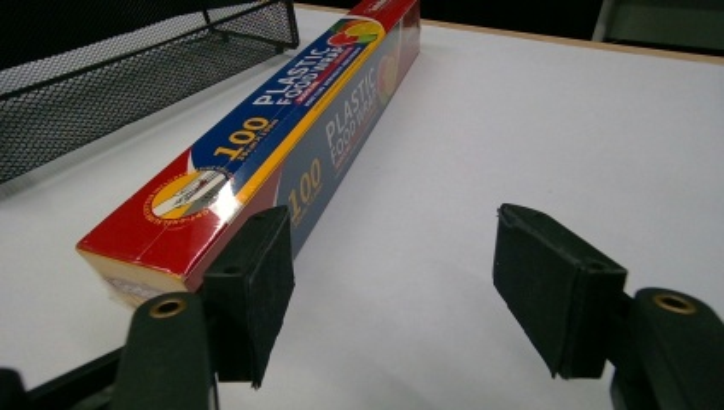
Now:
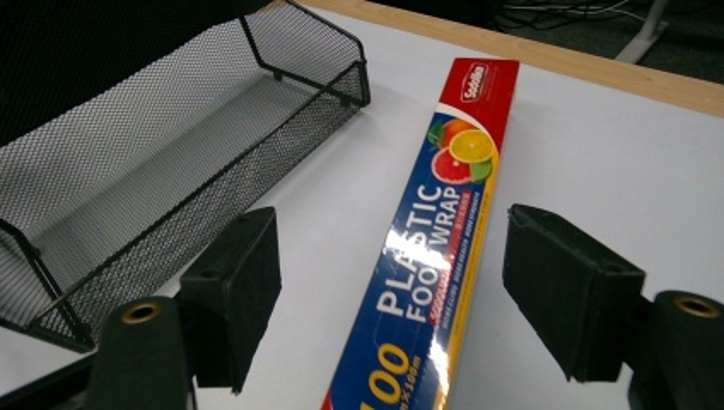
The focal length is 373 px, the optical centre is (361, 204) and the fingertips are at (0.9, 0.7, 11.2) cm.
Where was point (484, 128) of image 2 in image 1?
[378, 22]
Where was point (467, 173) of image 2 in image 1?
[354, 40]
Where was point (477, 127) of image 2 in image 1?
[372, 22]
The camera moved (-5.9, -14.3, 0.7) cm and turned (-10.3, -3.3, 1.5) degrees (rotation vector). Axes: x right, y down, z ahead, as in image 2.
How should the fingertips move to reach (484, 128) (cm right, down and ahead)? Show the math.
Match in image 1: (378, 22)
Lens distortion: small
With the camera's turn undone = (378, 22) rotated by (10.3, 3.3, -1.5) degrees = (397, -72)
Parallax in y = -72 − 128 = -200 px
Pixels from centre = -72 − 204 = -276 px
Depth = (focal length × move down − pixels from centre × move ahead) / parallax = (373 × (-14.3) − (-276) × 0.7) / (-200) = (-5333.9 − (-193.2)) / (-200) = -5140.7 / (-200) = 25.7 cm
Right of the camera = (x − centre x) × depth / focal length = (484 − 361) × 25.7 / 373 = 8.5 cm
Down from the camera = (y − centre y) × depth / focal length = (128 − 204) × 25.7 / 373 = -5.2 cm
Offset = (right, down, depth) − fingertips = (8.5, -5.2, 25.7) − (0.9, 0.7, 11.2) = (7.6, -5.9, 14.5) cm
Would closing now pinch that exact spot? no
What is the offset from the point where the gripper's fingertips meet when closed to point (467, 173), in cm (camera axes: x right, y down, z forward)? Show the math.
Match in image 1: (354, 40)
Lens distortion: small
With the camera's turn undone = (354, 40) rotated by (10.3, 3.3, -1.5) degrees = (370, -48)
Parallax in y = -48 − 173 = -221 px
Pixels from centre = -48 − 204 = -252 px
Depth = (focal length × move down − pixels from centre × move ahead) / parallax = (373 × (-14.3) − (-252) × 0.7) / (-221) = (-5333.9 − (-176.4)) / (-221) = -5157.5 / (-221) = 23.3 cm
Right of the camera = (x − centre x) × depth / focal length = (467 − 361) × 23.3 / 373 = 6.6 cm
Down from the camera = (y − centre y) × depth / focal length = (173 − 204) × 23.3 / 373 = -1.9 cm
Offset = (right, down, depth) − fingertips = (6.6, -1.9, 23.3) − (0.9, 0.7, 11.2) = (5.7, -2.6, 12.1) cm
Would closing now pinch that exact spot? no
